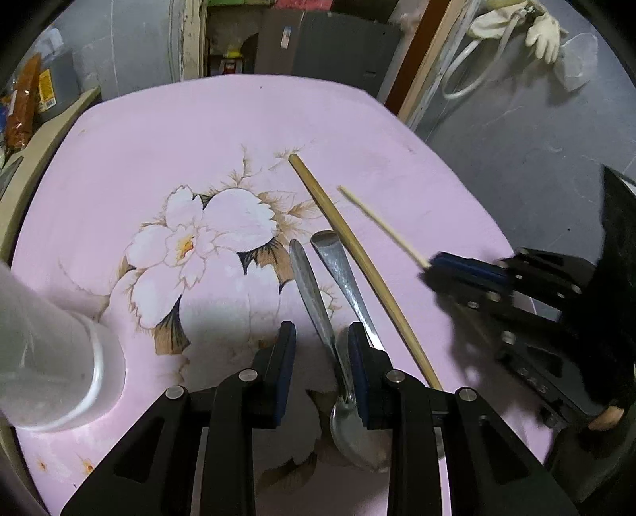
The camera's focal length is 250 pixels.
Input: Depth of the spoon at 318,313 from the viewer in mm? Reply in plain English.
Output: Estimated at 132 mm.
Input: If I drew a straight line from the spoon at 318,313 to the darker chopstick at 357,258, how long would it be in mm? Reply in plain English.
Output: Close to 46 mm.
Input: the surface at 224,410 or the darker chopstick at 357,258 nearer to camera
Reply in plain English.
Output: The closer one is the surface at 224,410.
